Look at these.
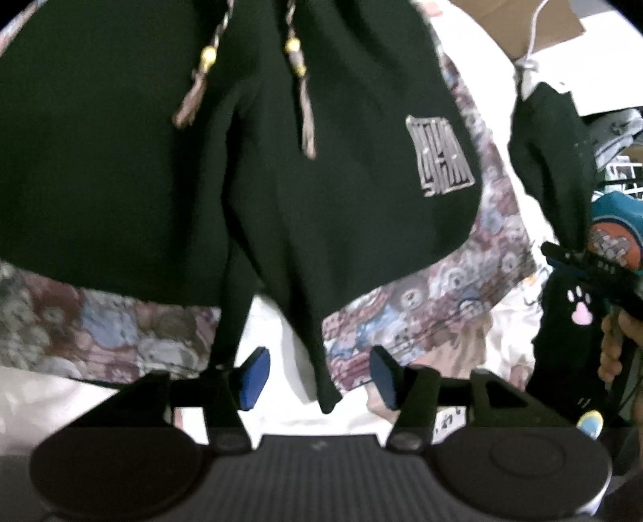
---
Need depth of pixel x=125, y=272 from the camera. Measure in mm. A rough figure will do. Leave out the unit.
151

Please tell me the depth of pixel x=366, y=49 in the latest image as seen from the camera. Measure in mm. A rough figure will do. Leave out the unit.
208

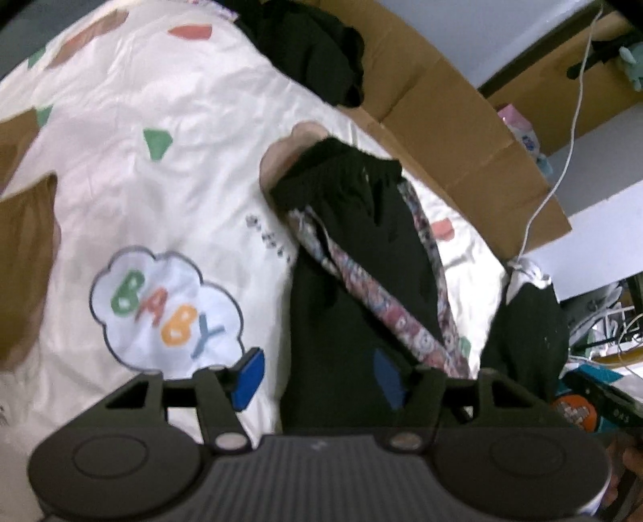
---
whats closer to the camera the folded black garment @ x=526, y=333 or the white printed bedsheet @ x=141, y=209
white printed bedsheet

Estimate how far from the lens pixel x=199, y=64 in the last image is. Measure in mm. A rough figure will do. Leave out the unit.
344

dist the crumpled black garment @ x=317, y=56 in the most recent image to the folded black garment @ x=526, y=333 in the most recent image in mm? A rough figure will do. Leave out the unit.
664

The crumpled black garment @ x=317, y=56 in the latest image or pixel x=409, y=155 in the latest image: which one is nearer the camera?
crumpled black garment @ x=317, y=56 in the latest image

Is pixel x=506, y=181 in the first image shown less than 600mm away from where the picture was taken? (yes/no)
yes

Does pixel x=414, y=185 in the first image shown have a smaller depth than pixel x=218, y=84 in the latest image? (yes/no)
yes

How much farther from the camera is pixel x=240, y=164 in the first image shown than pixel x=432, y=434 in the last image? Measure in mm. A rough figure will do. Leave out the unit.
110

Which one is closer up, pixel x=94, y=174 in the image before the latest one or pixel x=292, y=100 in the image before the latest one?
pixel x=94, y=174 in the image before the latest one

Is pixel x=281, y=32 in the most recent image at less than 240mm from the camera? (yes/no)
no

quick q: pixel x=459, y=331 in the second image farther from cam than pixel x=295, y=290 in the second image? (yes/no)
yes

